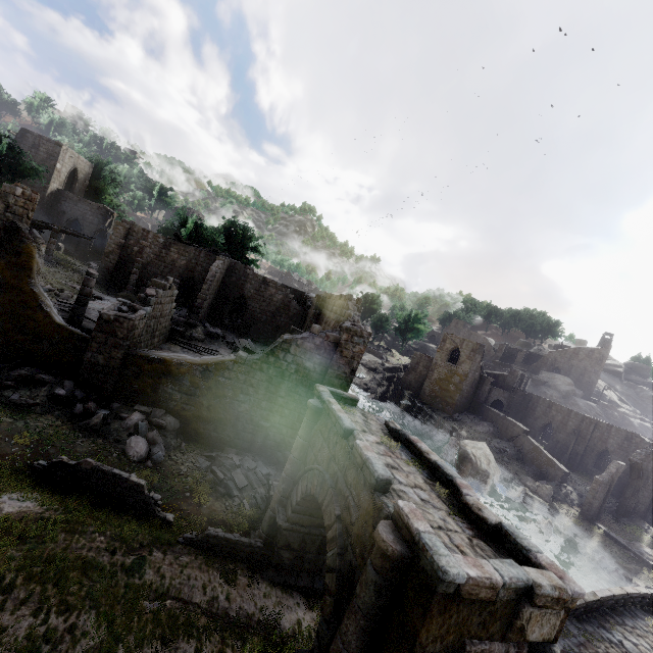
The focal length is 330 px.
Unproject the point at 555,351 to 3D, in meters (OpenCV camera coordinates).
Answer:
(53.80, 5.87, 76.69)

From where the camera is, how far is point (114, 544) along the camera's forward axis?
818 cm

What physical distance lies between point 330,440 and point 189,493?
629 centimetres

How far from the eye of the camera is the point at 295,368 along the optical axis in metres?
15.1

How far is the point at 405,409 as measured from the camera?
47.5 metres

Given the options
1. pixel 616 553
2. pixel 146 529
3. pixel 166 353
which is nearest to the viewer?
pixel 146 529

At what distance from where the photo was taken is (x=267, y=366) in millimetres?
14914

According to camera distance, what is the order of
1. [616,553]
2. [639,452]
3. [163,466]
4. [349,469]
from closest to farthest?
[349,469] → [163,466] → [616,553] → [639,452]

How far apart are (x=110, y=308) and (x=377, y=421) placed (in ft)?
38.4

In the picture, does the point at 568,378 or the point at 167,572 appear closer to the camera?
the point at 167,572

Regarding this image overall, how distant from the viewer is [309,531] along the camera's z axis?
969cm

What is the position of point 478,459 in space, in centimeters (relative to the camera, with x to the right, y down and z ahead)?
(1465, 1287, 3156)

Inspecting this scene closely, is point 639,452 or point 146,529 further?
point 639,452

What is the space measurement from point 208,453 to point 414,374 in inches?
1802

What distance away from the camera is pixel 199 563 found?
29.2ft

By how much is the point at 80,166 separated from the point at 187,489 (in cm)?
4314

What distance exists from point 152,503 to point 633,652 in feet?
59.0

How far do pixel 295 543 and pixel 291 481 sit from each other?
1755 mm

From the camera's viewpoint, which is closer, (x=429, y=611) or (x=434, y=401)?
(x=429, y=611)

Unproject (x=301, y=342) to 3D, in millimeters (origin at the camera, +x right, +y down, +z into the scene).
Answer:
(-1146, 725, 14969)

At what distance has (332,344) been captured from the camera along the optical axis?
15141 mm

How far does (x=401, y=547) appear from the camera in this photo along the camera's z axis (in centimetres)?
475

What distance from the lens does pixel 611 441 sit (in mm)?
38781
